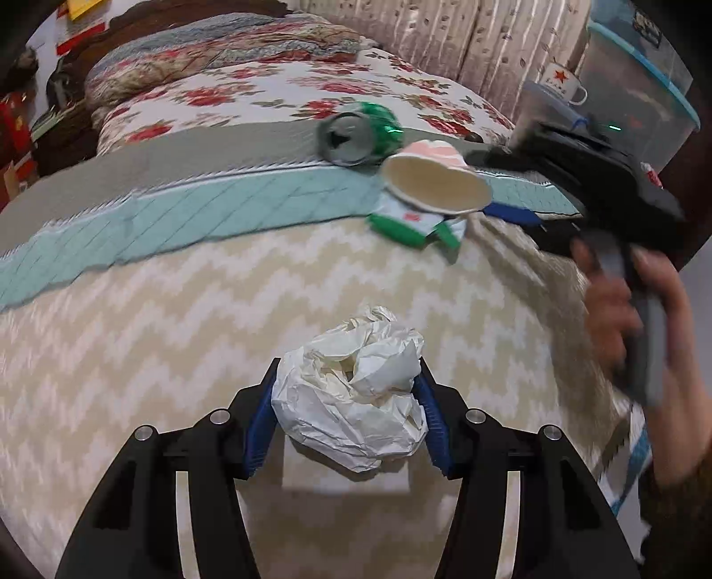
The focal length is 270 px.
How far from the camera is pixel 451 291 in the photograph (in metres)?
0.18

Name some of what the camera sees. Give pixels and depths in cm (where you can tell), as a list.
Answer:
- green-and-white wrapper [410,223]: 19.2 cm
- pink paper cup [436,183]: 18.5 cm
- red star [560,75]
- green can [361,132]: 21.6 cm
- crumpled white paper wad [356,414]: 8.3 cm
- beige zigzag bedspread [156,356]: 11.2 cm

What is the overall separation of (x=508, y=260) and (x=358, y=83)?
88.7cm

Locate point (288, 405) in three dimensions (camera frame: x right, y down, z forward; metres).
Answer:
(-0.021, 0.036, 0.087)

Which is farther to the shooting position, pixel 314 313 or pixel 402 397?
pixel 314 313

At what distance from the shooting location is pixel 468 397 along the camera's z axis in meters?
0.14

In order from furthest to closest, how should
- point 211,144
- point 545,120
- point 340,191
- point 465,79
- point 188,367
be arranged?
point 465,79
point 545,120
point 211,144
point 340,191
point 188,367

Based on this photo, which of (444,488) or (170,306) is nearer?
(444,488)

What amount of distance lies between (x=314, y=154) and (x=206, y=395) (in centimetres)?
24.0

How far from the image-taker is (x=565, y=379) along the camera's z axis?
0.16 m

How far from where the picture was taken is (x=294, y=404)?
0.284ft

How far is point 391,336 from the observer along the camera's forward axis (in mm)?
104

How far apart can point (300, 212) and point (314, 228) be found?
2.0cm

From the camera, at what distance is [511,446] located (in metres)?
0.06

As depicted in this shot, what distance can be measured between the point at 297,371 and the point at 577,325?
10.16 inches

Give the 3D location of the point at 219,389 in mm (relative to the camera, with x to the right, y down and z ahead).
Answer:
(-61, 42, 113)

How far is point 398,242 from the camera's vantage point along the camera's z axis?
0.636 ft

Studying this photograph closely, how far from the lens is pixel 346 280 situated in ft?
0.54
